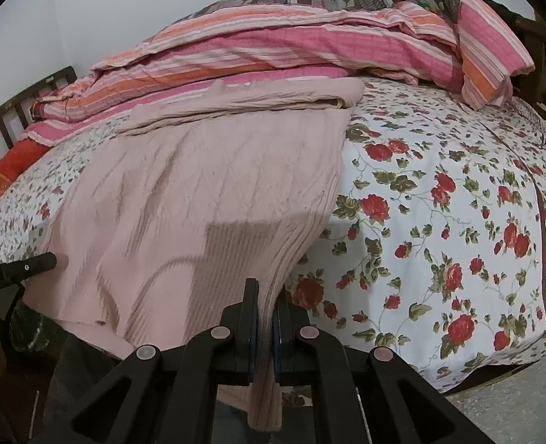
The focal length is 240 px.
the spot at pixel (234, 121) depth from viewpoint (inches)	9.6
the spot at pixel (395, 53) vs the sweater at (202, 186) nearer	sweater at (202, 186)
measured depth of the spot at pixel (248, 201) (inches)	6.3
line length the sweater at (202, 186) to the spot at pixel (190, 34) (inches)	21.4
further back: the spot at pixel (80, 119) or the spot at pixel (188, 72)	spot at pixel (80, 119)
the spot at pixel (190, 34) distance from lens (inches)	17.3
